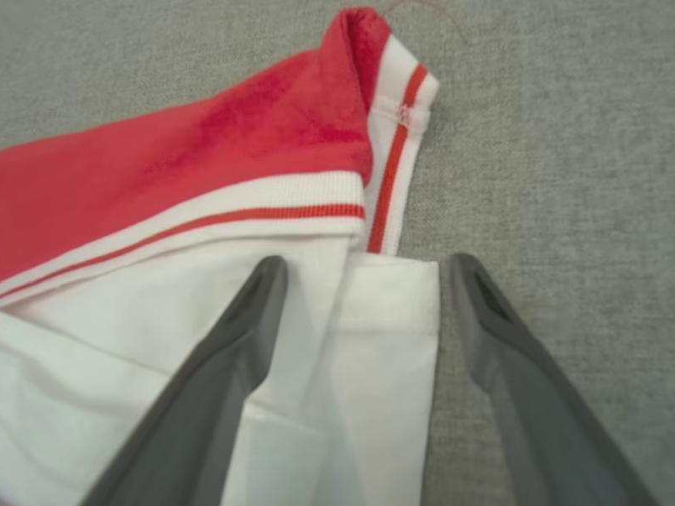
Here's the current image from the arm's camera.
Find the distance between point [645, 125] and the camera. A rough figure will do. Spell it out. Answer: Nine centimetres.
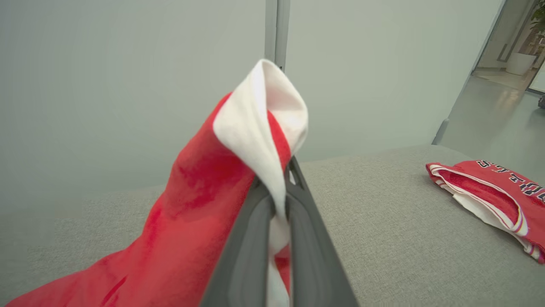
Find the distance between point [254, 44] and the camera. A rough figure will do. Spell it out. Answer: Fifty-four centimetres.
